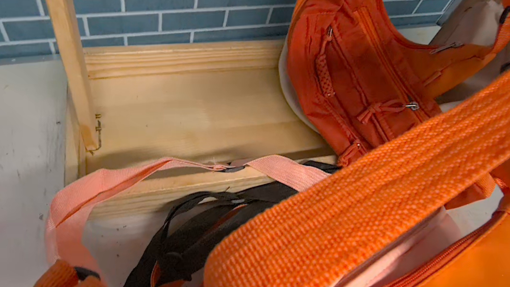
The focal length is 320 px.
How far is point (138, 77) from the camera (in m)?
0.497
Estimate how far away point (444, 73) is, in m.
0.389
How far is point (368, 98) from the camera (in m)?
0.419
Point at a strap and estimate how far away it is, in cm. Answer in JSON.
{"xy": [297, 248], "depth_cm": 9.5}
